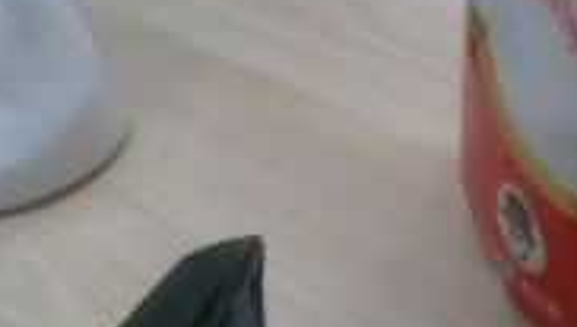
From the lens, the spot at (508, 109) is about 15 cm away.
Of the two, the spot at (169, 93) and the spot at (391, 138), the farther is the spot at (169, 93).
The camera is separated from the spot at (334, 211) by 23 cm.
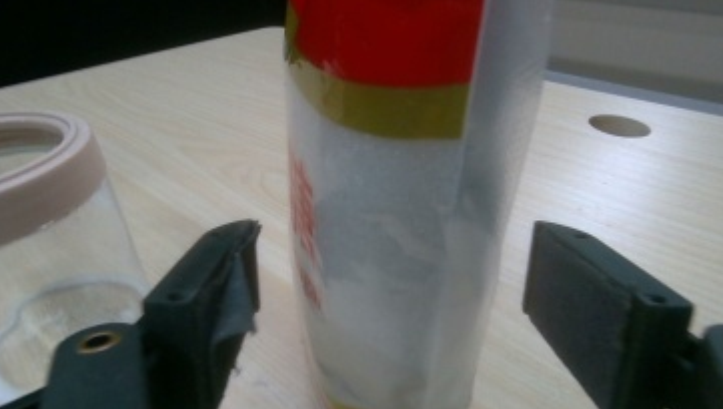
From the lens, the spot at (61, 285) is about 15 cm away.
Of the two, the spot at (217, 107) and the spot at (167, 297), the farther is the spot at (217, 107).
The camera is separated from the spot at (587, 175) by 31 cm.
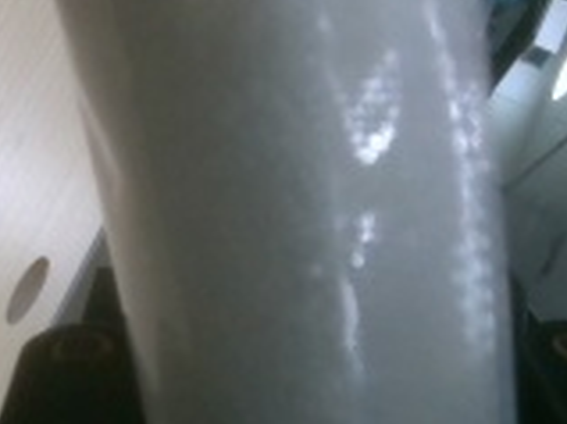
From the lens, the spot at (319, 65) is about 6 cm away.
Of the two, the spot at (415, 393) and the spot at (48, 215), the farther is the spot at (48, 215).
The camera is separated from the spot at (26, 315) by 55 cm.
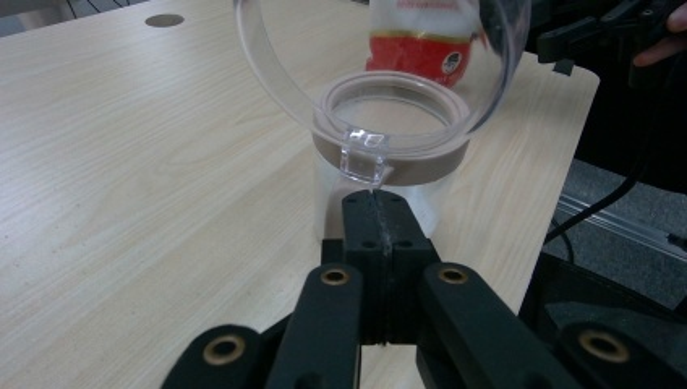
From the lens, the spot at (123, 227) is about 22 cm away.
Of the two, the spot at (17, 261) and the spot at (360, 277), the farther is the spot at (17, 261).
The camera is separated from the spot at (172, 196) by 25 cm.
